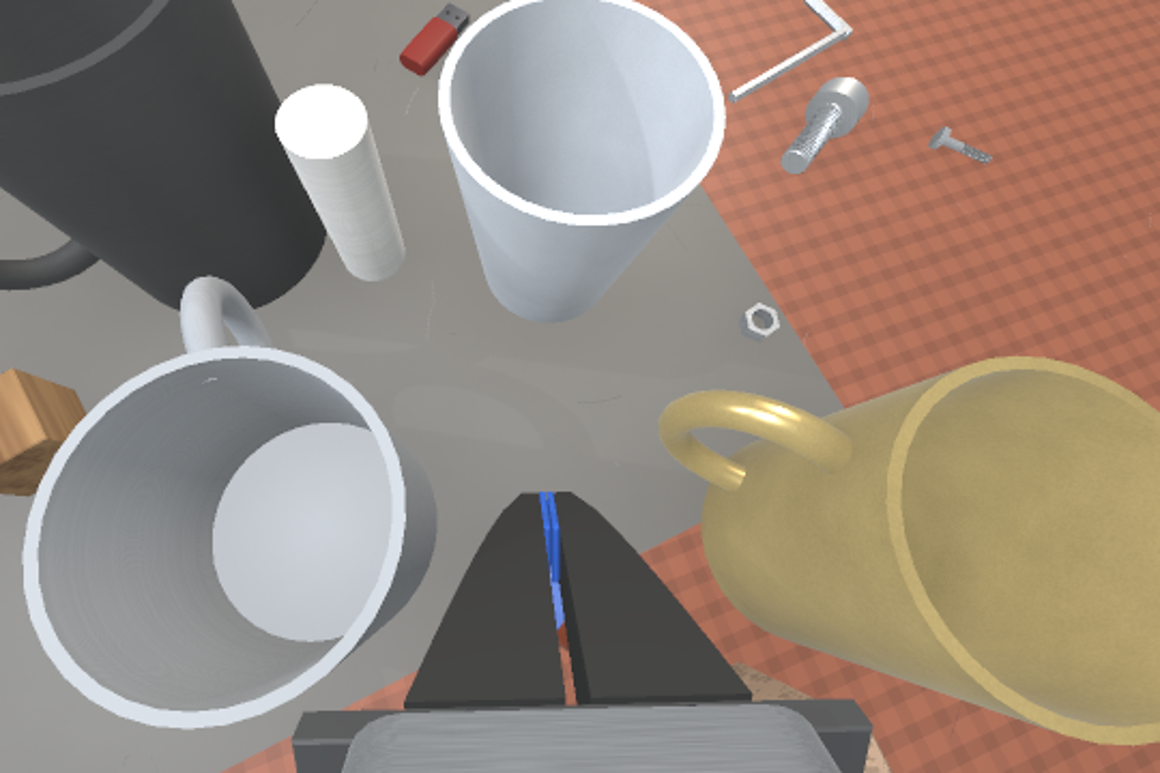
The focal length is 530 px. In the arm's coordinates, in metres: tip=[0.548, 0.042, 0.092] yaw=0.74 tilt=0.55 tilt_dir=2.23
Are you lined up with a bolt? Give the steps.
Bolt: at (830, 117)
Spot straight below the gripper: (535, 519)
Offset right in the picture ~ 0.135 m
Offset up in the picture ~ 0.169 m
Picture right, in the arm's axes = (cos(yaw), sin(yaw)) = (cos(0.74), sin(0.74)) = (0.738, 0.674)
Picture up, in the arm's axes = (-sin(yaw), cos(yaw)) = (-0.674, 0.738)
Move = offset right * picture right + offset up * picture up = 0.135 * (0.738, 0.674) + 0.169 * (-0.674, 0.738) = (-0.014, 0.216) m
Target = tip + move = (0.548, 0.042) + (-0.014, 0.216) = (0.534, 0.258) m
Length of the move = sqrt((-0.014)**2 + 0.216**2) = 0.216 m
Lined up (within 0.02 m)? 0.216 >= 0.02, so no
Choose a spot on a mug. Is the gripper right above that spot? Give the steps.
Mug: at (222, 529)
Spot straight below the gripper: (535, 519)
Offset right in the picture ~ -0.110 m
Offset up in the picture ~ -0.001 m
Picture right, in the arm's axes = (cos(yaw), sin(yaw)) = (cos(0.74), sin(0.74)) = (0.738, 0.674)
Picture up, in the arm's axes = (-sin(yaw), cos(yaw)) = (-0.674, 0.738)
Move = offset right * picture right + offset up * picture up = -0.110 * (0.738, 0.674) + (-0.001) * (-0.674, 0.738) = (-0.081, -0.075) m
Target = tip + move = (0.548, 0.042) + (-0.081, -0.075) = (0.467, -0.033) m
Length of the move = sqrt((-0.081)**2 + (-0.075)**2) = 0.110 m
Lined up (within 0.02 m)? 0.110 >= 0.02, so no
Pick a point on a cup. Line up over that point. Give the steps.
Cup: at (574, 142)
Spot straight below the gripper: (535, 519)
Offset right in the picture ~ 0.016 m
Offset up in the picture ~ 0.133 m
Picture right, in the arm's axes = (cos(yaw), sin(yaw)) = (cos(0.74), sin(0.74)) = (0.738, 0.674)
Picture up, in the arm's axes = (-sin(yaw), cos(yaw)) = (-0.674, 0.738)
Move = offset right * picture right + offset up * picture up = 0.016 * (0.738, 0.674) + 0.133 * (-0.674, 0.738) = (-0.078, 0.109) m
Target = tip + move = (0.548, 0.042) + (-0.078, 0.109) = (0.470, 0.151) m
Length of the move = sqrt((-0.078)**2 + 0.109**2) = 0.134 m
Lined up to begin with (within 0.02 m)? 0.134 >= 0.02, so no
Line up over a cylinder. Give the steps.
Cylinder: at (342, 177)
Spot straight below the gripper: (535, 519)
Offset right in the picture ~ -0.060 m
Offset up in the picture ~ 0.098 m
Picture right, in the arm's axes = (cos(yaw), sin(yaw)) = (cos(0.74), sin(0.74)) = (0.738, 0.674)
Picture up, in the arm's axes = (-sin(yaw), cos(yaw)) = (-0.674, 0.738)
Move = offset right * picture right + offset up * picture up = -0.060 * (0.738, 0.674) + 0.098 * (-0.674, 0.738) = (-0.110, 0.032) m
Target = tip + move = (0.548, 0.042) + (-0.110, 0.032) = (0.438, 0.074) m
Length of the move = sqrt((-0.110)**2 + 0.032**2) = 0.115 m
Lined up to begin with (within 0.02 m)? 0.115 >= 0.02, so no
